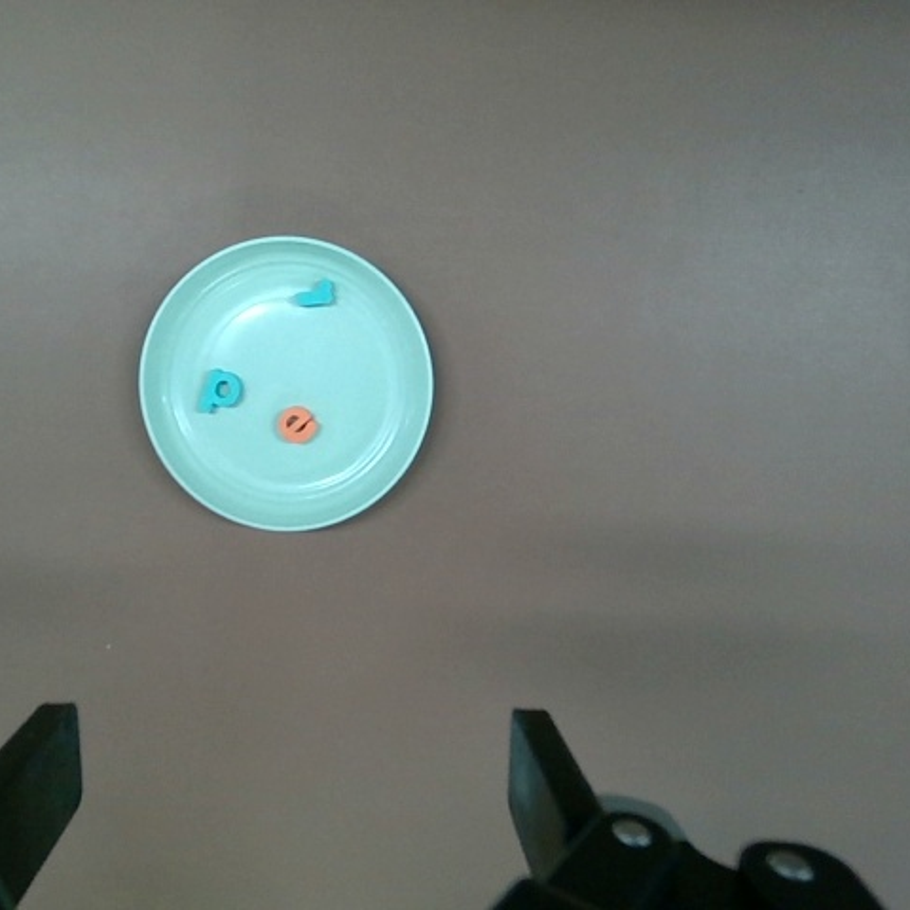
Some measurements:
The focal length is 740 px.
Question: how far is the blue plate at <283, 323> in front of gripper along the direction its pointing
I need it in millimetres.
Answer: 359

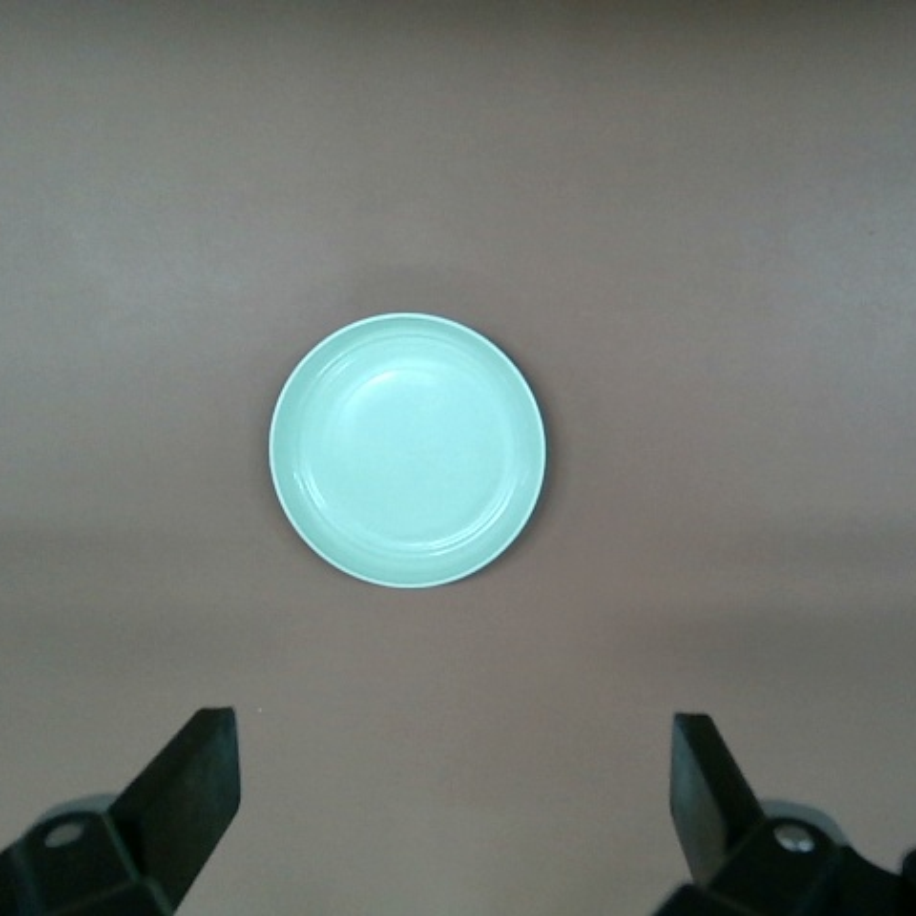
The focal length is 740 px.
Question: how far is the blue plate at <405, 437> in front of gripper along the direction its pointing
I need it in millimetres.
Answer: 391

